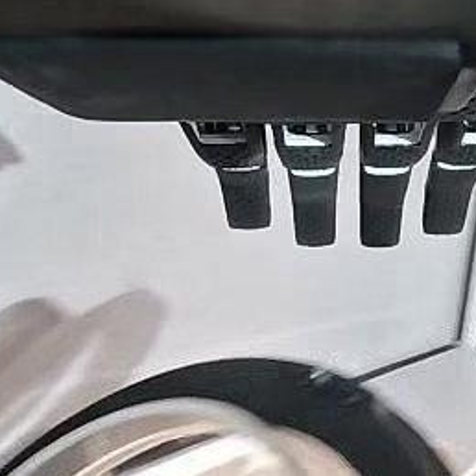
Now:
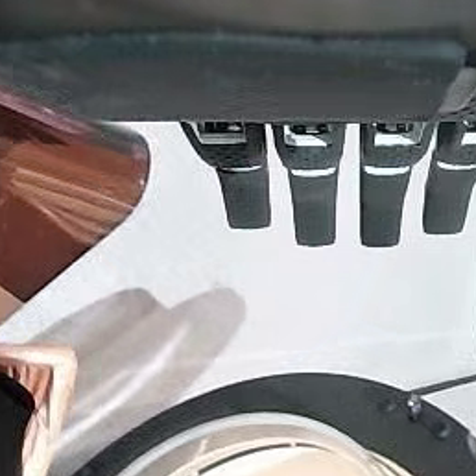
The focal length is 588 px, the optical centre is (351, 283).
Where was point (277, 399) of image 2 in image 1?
[184, 386]
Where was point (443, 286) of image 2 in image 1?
[376, 268]
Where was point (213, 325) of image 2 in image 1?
[132, 331]
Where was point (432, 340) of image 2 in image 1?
[372, 323]
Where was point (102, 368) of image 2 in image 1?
[8, 387]
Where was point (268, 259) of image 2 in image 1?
[182, 255]
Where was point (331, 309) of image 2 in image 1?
[259, 301]
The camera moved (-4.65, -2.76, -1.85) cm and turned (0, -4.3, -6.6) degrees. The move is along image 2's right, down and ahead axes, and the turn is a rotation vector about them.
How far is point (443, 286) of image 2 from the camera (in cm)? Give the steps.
Match in image 1: (376, 268)
Lens distortion: small
With the camera's turn undone = (376, 268) rotated by (0, 4.3, 6.6) degrees = (422, 273)
Parallax in x = 422 - 443 = -21 px
Pixels from centre = 422 - 351 = 71 px
Depth = (focal length * move right - pixels from centre * move ahead) / parallax = (588 * (-4.65) - 71 * (-1.85)) / (-21) = (-2734.2 - (-131.35)) / (-21) = -2602.85 / (-21) = 123.9 cm
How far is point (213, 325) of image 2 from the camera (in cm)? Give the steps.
Match in image 1: (132, 331)
Lens distortion: small
With the camera's turn undone = (132, 331) rotated by (0, 4.3, 6.6) degrees = (177, 307)
Parallax in x = 177 - 213 = -36 px
Pixels from centre = 177 - 351 = -174 px
Depth = (focal length * move right - pixels from centre * move ahead) / parallax = (588 * (-4.65) - (-174) * (-1.85)) / (-36) = (-2734.2 - 321.9) / (-36) = -3056.1 / (-36) = 84.9 cm
